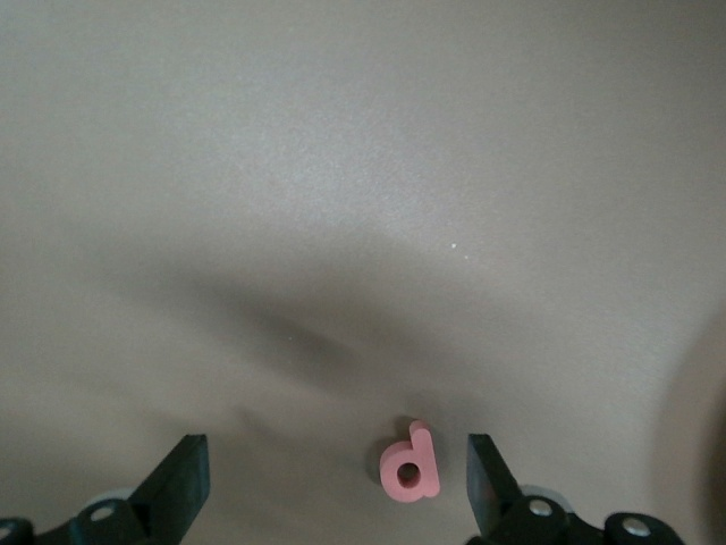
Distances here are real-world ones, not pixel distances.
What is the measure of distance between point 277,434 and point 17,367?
111 mm

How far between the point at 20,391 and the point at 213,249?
0.329 ft

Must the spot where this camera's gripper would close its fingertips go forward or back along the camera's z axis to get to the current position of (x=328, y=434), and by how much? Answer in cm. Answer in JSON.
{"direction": "forward", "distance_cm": 2.8}

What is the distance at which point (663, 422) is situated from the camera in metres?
0.20

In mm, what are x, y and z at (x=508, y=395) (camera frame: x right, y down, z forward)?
(63, 53, 195)

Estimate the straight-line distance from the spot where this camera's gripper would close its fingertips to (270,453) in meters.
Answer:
0.04

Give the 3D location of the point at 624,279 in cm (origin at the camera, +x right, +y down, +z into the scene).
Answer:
(11.4, 0.1, 19.2)

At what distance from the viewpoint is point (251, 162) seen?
0.582 feet

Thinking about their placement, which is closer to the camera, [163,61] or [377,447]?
[163,61]

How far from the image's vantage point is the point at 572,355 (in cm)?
19.5

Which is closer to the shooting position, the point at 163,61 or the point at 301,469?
the point at 163,61

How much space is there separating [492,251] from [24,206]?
19.2 cm

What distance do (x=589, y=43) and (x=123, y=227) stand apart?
205 mm

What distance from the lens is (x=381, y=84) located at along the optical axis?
0.18 metres

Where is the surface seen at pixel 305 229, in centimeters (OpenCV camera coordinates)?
(-2.5, -2.0, 18.2)

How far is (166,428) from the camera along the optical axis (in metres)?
0.19

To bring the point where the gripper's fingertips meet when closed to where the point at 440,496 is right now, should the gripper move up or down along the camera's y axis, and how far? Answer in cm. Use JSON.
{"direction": "down", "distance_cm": 3.7}

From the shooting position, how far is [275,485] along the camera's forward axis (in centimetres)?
19.3

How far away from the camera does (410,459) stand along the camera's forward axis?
0.618 feet

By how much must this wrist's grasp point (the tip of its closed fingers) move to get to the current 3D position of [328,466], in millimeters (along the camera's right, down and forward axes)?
(-7, 21, 29)

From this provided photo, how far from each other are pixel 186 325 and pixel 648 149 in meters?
0.21

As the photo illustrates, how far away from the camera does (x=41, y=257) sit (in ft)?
0.58

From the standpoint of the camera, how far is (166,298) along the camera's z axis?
181 millimetres

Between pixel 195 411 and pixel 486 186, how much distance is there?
0.16 meters
